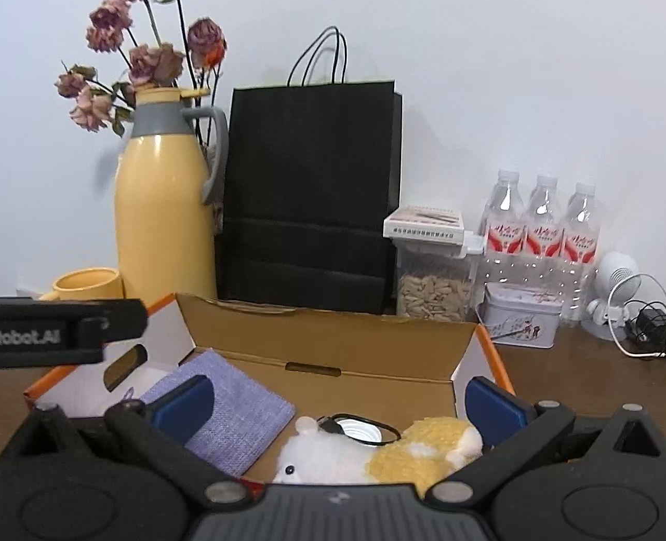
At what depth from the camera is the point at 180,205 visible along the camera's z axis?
447 mm

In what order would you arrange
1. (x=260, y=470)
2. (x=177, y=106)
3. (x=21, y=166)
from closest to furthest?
(x=260, y=470) < (x=177, y=106) < (x=21, y=166)

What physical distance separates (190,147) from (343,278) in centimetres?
27.3

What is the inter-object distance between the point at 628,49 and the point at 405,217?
1.642 feet

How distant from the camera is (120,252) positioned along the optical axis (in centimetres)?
46.0

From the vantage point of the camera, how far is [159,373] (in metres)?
0.296

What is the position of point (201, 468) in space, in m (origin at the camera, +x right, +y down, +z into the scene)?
(-0.024, 0.036, 0.061)

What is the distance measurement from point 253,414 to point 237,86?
22.28 inches

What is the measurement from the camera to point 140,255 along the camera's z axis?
0.447 meters

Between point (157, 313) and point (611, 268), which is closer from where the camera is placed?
point (157, 313)

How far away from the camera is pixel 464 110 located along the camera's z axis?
53.6cm

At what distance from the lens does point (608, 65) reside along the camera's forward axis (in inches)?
17.26

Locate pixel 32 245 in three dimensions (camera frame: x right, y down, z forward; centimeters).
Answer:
(-91.9, -8.9, 91.9)

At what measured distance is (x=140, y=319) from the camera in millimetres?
149

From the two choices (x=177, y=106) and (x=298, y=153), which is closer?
(x=177, y=106)

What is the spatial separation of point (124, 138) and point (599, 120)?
2.998 feet

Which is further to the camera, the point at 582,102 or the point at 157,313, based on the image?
the point at 582,102

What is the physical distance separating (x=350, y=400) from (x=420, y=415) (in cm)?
6.7

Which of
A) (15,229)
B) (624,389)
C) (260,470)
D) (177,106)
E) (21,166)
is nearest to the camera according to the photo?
(260,470)

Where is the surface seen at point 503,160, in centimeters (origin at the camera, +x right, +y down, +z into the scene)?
(26.2, -17.2, 54.0)

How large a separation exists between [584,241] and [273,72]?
0.572 m

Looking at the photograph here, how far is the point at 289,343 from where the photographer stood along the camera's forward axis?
0.398 meters

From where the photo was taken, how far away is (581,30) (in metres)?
0.436
